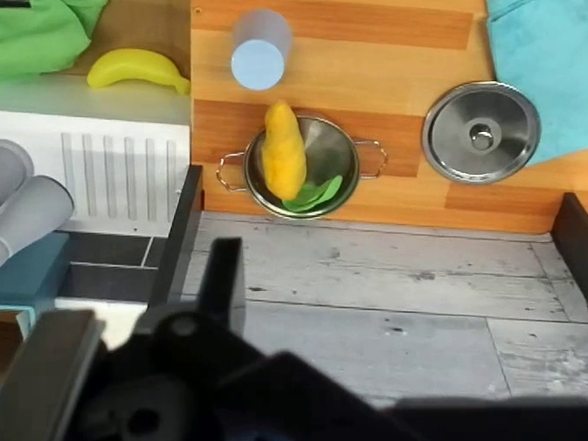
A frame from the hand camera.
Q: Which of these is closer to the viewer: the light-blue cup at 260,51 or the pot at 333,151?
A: The light-blue cup
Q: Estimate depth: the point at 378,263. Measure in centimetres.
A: Approximately 54.3 centimetres
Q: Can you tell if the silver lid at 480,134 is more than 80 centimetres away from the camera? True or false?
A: False
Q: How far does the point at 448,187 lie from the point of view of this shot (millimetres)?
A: Approximately 578 millimetres
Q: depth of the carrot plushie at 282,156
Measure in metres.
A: Approximately 0.503 metres
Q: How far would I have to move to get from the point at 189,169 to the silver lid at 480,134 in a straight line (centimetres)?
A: Approximately 25.6 centimetres
